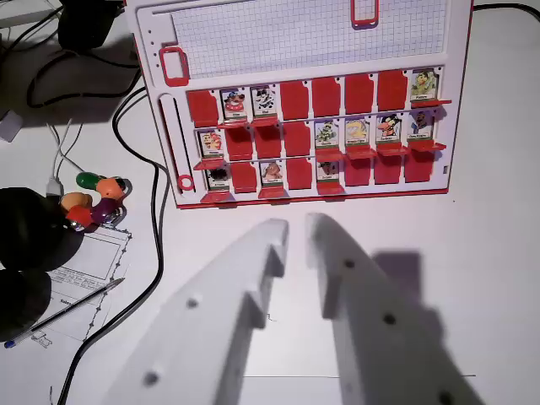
<question>What's the z-distance of the red flap-board game at 311,126 from the camera?</question>
<answer>That's 12.0 inches.</answer>
<question>How far is the pen at 63,313 to the printed sheet at 84,274?</question>
<answer>About 1.8 inches, straight-line.</answer>
<question>Along the viewing direction, how far away is the surface at 499,81?</question>
<answer>I'd say 14.7 inches.</answer>
